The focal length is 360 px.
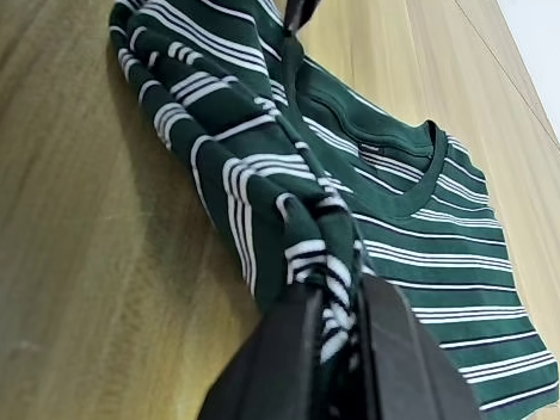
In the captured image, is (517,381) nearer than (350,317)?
No

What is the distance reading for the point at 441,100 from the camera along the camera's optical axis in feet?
1.312

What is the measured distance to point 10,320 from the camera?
106 mm

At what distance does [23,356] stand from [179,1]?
0.143m

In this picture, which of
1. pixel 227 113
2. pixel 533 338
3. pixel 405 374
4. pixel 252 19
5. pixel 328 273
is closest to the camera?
pixel 405 374

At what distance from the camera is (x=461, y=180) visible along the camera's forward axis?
0.974 feet

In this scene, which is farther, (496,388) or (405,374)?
(496,388)

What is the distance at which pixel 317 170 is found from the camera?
11.9cm

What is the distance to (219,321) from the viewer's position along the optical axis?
13.8cm

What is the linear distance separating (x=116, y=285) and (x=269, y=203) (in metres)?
0.063

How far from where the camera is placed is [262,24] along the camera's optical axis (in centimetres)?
20.2

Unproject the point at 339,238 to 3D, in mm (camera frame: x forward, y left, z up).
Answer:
(87, -15, -7)

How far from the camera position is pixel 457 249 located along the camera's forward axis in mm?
241

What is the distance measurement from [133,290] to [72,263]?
0.066 ft

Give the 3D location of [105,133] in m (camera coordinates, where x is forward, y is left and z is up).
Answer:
(0.149, 0.066, 0.029)

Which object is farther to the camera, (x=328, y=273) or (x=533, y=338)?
(x=533, y=338)

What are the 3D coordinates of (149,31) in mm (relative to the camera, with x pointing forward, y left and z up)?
(152, 49, 67)

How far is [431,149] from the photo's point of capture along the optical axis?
0.933ft

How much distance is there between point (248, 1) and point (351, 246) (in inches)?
5.64

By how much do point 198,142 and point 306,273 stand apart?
0.210 ft

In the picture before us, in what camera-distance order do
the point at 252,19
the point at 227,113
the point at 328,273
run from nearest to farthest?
the point at 328,273 → the point at 227,113 → the point at 252,19

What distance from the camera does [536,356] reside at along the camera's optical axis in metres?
0.243

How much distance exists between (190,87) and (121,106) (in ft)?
0.129
